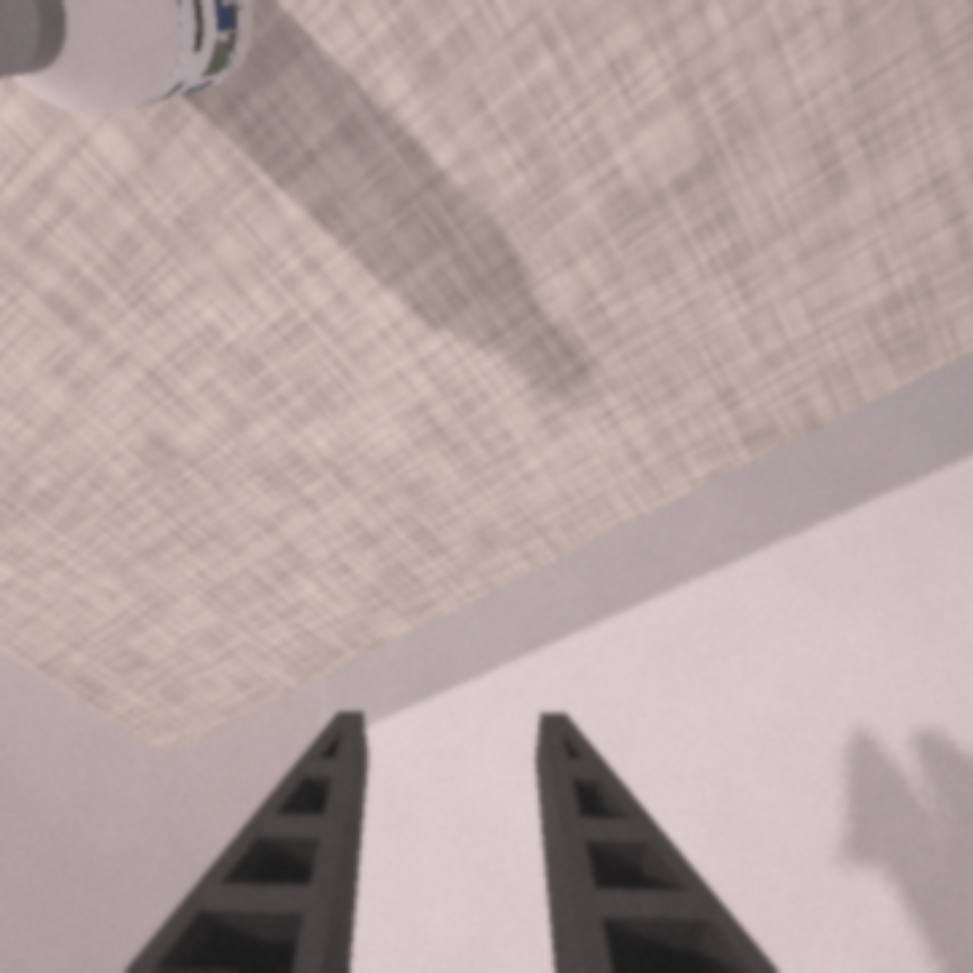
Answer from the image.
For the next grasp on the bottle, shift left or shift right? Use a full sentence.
In the photo, the bottle is found to the left of the gripper.
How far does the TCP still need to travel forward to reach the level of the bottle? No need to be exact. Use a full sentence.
To be level with the bottle, the gripper must still advance 14 centimeters.
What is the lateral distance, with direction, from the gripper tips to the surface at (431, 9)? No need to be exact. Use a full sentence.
The lateral offset of the surface at (431, 9) from the gripper fingertips is 1 centimeter to the left.
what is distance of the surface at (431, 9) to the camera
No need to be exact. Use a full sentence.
Relative to the camera, the surface at (431, 9) sits at a depth of 27 centimeters.
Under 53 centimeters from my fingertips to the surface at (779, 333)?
Yes
